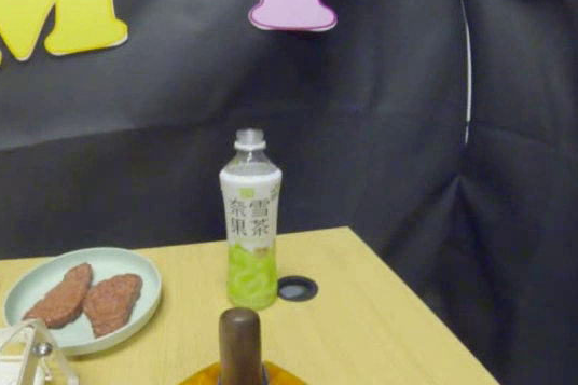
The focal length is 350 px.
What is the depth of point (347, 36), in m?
0.501
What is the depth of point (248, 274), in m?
0.359
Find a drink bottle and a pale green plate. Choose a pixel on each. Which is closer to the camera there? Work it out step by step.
Drink bottle: pixel (249, 222), depth ≈ 32.4 cm
Pale green plate: pixel (37, 287), depth ≈ 39.8 cm
Compare the depths: 32.4 < 39.8
Answer: drink bottle
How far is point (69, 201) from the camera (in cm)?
54.8
